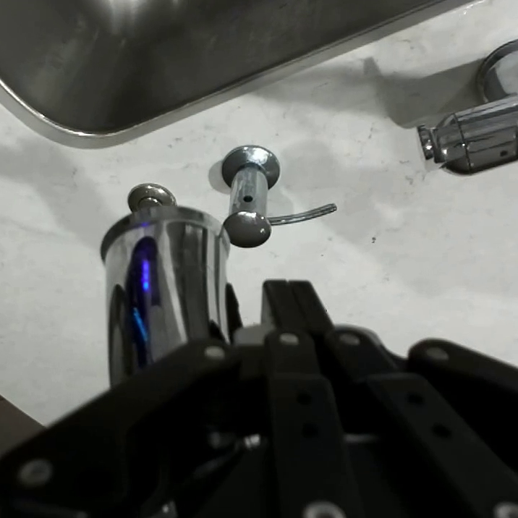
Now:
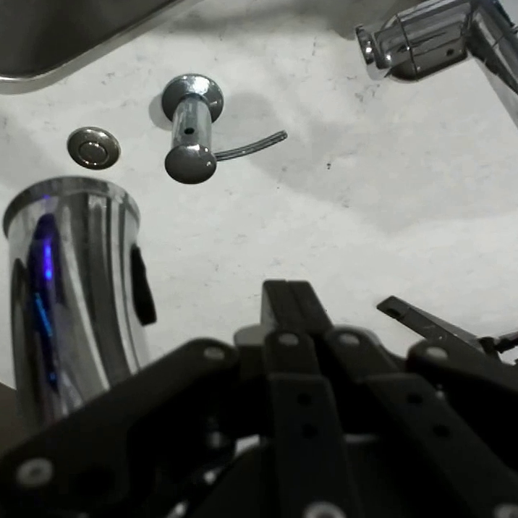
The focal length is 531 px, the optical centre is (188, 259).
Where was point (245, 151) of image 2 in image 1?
[295, 219]
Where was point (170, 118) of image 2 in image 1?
[228, 183]
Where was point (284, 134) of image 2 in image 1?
[334, 206]
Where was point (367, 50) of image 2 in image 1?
[427, 147]
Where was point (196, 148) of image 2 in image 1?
[253, 215]
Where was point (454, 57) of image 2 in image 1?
[507, 157]
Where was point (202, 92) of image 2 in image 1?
[261, 162]
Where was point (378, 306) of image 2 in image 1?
hidden
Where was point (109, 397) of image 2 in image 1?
on the gripper
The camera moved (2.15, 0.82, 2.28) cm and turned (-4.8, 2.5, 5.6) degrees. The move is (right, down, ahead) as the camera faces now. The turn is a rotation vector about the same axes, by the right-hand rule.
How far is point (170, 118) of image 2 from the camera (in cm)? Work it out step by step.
In image 1: (228, 183)
Lens distortion: small
With the camera's turn undone = (228, 183) rotated by (4.8, -2.5, -5.6) degrees = (195, 135)
Disparity in x = 195 − 170 = 25 px
Pixels from centre = 195 − 188 = 7 px
Depth = (focal length × move right − pixels from centre × move ahead) / disparity = (531 × 2.15 − 7 × 2.28) / 25 = (1141.65 − 15.96) / 25 = 1125.69 / 25 = 45.0 cm
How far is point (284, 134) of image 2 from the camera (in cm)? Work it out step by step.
In image 1: (334, 206)
Lens distortion: small
With the camera's turn undone = (334, 206) rotated by (4.8, -2.5, -5.6) degrees = (303, 148)
Disparity in x = 303 − 284 = 19 px
Pixels from centre = 303 − 188 = 115 px
Depth = (focal length × move right − pixels from centre × move ahead) / disparity = (531 × 2.15 − 115 × 2.28) / 19 = (1141.65 − 262.2) / 19 = 879.45 / 19 = 46.3 cm
